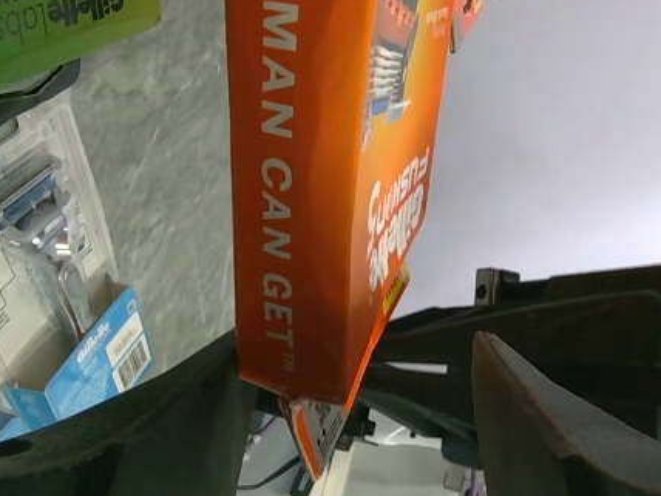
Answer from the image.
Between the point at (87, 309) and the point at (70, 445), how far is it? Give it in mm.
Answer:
265 mm
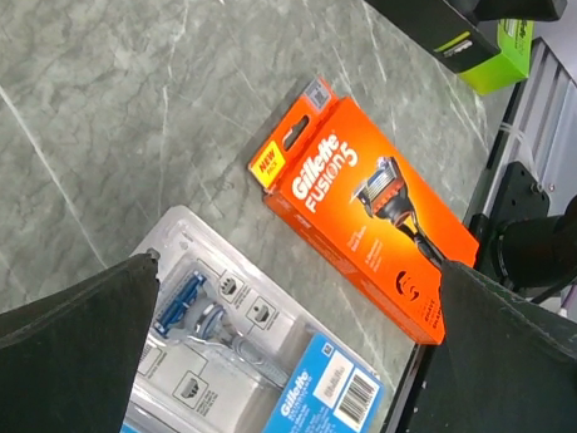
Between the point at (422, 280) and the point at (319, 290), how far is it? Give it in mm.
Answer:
83 mm
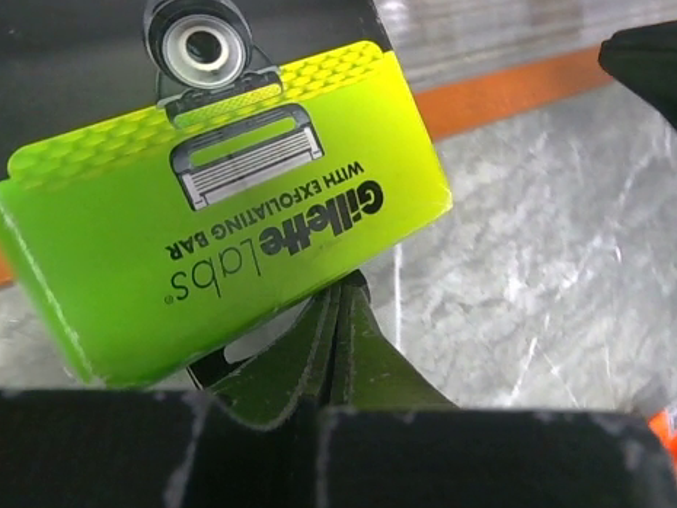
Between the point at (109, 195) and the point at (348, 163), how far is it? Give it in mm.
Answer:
55 mm
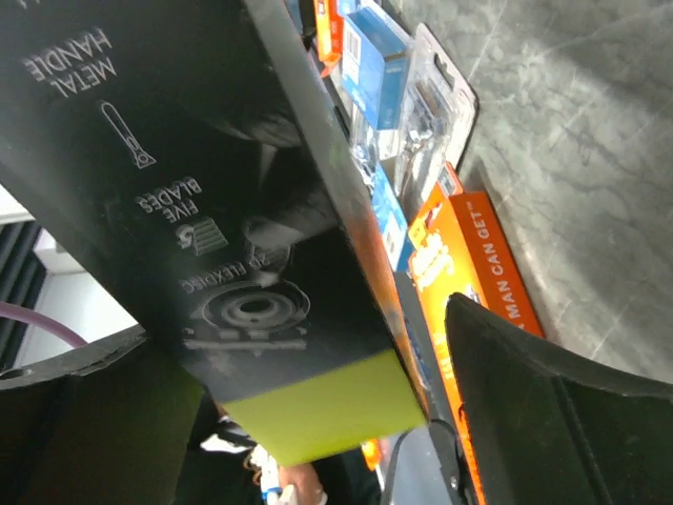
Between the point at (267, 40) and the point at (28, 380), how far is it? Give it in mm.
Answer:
70 mm
